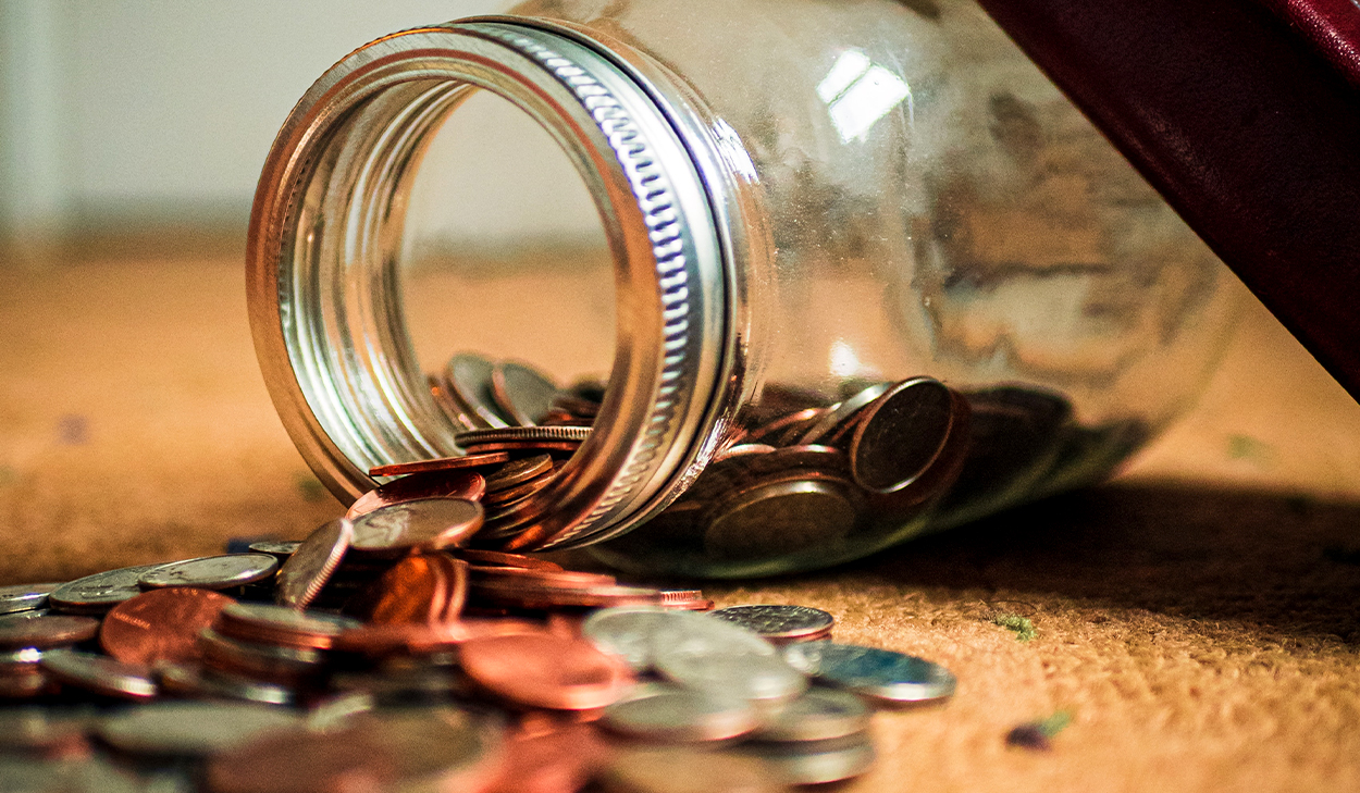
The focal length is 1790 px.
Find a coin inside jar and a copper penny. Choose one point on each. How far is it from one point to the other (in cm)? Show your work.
Coin inside jar: pixel (417, 527), depth ~ 23.0 cm
Copper penny: pixel (545, 671), depth ~ 20.2 cm
Difference in the image plane ~ 2.3 cm
Depth difference = 23.0 - 20.2 = 2.8 cm
Straight-line distance = sqrt(difference in the image plane**2 + depth difference**2) = sqrt(2.3**2 + 2.8**2) = 3.6 cm
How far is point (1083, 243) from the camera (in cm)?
27.6
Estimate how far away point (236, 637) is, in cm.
21.1
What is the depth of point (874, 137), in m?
0.26
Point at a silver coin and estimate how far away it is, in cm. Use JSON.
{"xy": [194, 727], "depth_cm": 19.6}
